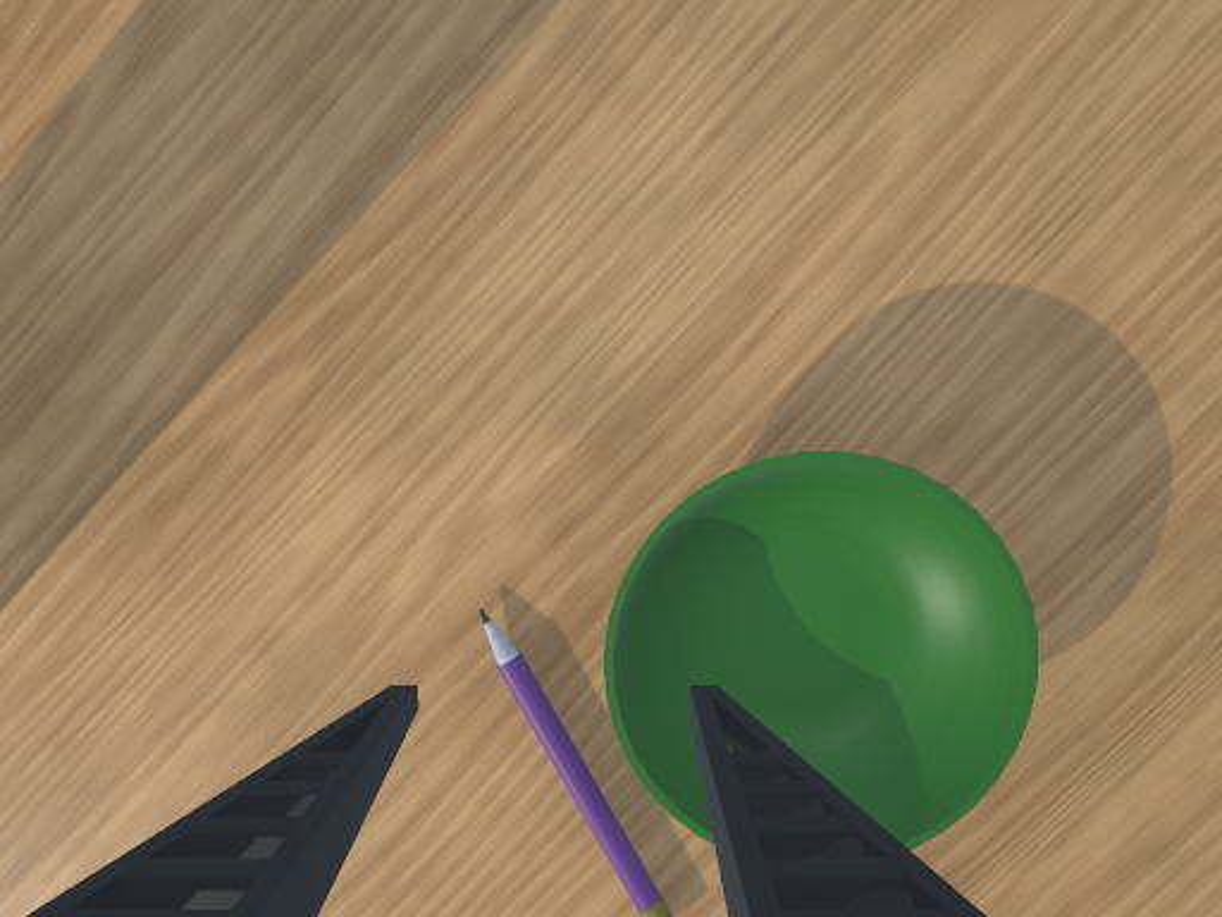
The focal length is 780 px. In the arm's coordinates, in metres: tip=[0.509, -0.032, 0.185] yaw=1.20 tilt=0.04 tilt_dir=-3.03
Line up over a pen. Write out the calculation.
Pen: pixel (576, 774)
Where the gripper would land: (591, 531)
Error right in the picture ≈ -0.005 m
Error up in the picture ≈ -0.083 m
Picture right, in the arm's axes = (cos(yaw), sin(yaw)) = (cos(1.20), sin(1.20)) = (0.362, 0.932)
Picture up, in the arm's axes = (-sin(yaw), cos(yaw)) = (-0.932, 0.362)
Move = error right × picture right + error up × picture up = -0.005 × (0.362, 0.932) + (-0.083) × (-0.932, 0.362) = (0.076, -0.035) m
Goal = tip + move = (0.509, -0.032) + (0.076, -0.035) = (0.585, -0.067) m
Length of the move = √(0.076² + (-0.035)²) = 0.084 m
Lined up before moving (within 0.02 m)? 0.084 ≥ 0.02, so no
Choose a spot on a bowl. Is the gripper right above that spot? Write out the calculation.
Bowl: pixel (829, 636)
Where the gripper would land: (591, 531)
Error right in the picture ≈ 0.081 m
Error up in the picture ≈ -0.035 m
Picture right, in the arm's axes = (cos(yaw), sin(yaw)) = (cos(1.20), sin(1.20)) = (0.362, 0.932)
Picture up, in the arm's axes = (-sin(yaw), cos(yaw)) = (-0.932, 0.362)
Move = error right × picture right + error up × picture up = 0.081 × (0.362, 0.932) + (-0.035) × (-0.932, 0.362) = (0.062, 0.063) m
Goal = tip + move = (0.509, -0.032) + (0.062, 0.063) = (0.571, 0.031) m
Length of the move = √(0.062² + 0.063²) = 0.088 m
Lined up (within 0.02 m)? 0.088 ≥ 0.02, so no
